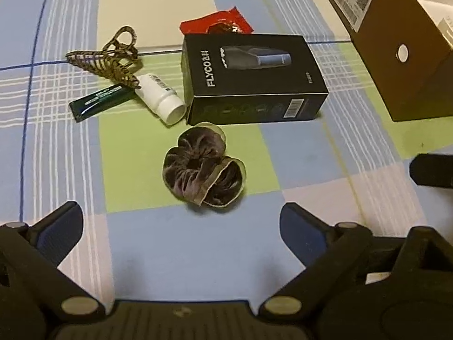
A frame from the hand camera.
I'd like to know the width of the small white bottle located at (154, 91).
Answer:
about 2.6 centimetres
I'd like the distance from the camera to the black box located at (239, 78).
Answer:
about 29.6 centimetres
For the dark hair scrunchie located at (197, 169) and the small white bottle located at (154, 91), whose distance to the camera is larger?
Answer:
the small white bottle
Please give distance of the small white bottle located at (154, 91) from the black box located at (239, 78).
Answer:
about 7.5 centimetres
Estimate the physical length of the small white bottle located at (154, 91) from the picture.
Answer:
about 5.7 centimetres
